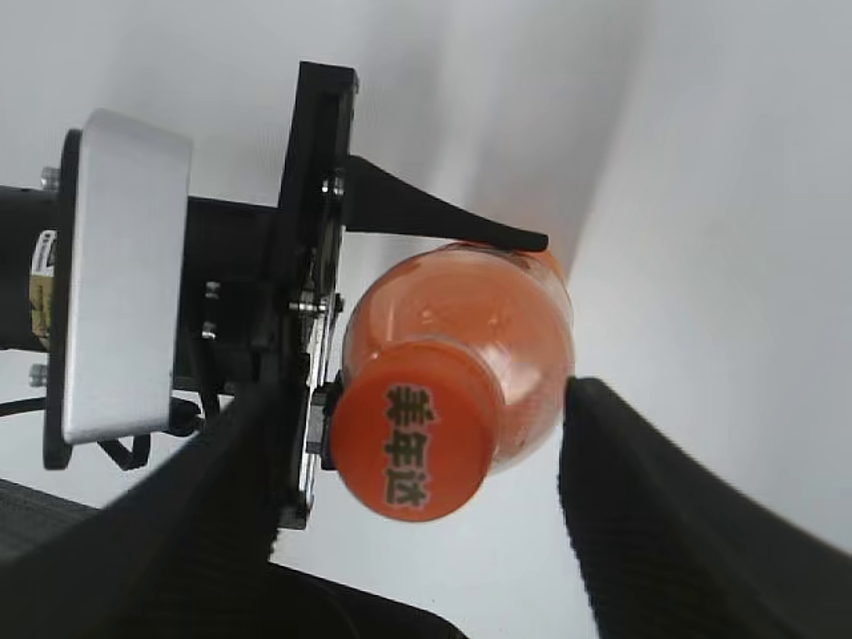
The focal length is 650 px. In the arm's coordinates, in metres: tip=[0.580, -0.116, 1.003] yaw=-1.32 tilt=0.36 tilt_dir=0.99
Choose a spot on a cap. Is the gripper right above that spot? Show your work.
Cap: at (416, 422)
Going straight down, the gripper lands at: (422, 431)
Offset right in the image ≈ 0.000 m
Offset up in the image ≈ 0.004 m
Image right, in the arm's axes = (cos(yaw), sin(yaw)) = (cos(-1.32), sin(-1.32)) = (0.248, -0.969)
Image up, in the arm's axes = (-sin(yaw), cos(yaw)) = (0.969, 0.248)
Move = offset right × image right + offset up × image up = 0.000 × (0.248, -0.969) + 0.004 × (0.969, 0.248) = (0.004, 0.001) m
Goal = tip + move = (0.580, -0.116) + (0.004, 0.001) = (0.584, -0.115) m
Distance to move = √(0.004² + 0.001²) = 0.004 m
Lined up (within 0.02 m)? 0.004 < 0.02, so yes
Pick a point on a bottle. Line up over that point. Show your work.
Bottle: at (459, 346)
Going straight down, the gripper lands at: (422, 431)
Offset right in the image ≈ 0.005 m
Offset up in the image ≈ 0.014 m
Image right, in the arm's axes = (cos(yaw), sin(yaw)) = (cos(-1.32), sin(-1.32)) = (0.248, -0.969)
Image up, in the arm's axes = (-sin(yaw), cos(yaw)) = (0.969, 0.248)
Move = offset right × image right + offset up × image up = 0.005 × (0.248, -0.969) + 0.014 × (0.969, 0.248) = (0.015, -0.001) m
Goal = tip + move = (0.580, -0.116) + (0.015, -0.001) = (0.595, -0.117) m
Distance to move = √(0.015² + (-0.001)²) = 0.015 m
Lined up before moving (within 0.02 m)? 0.015 < 0.02, so yes
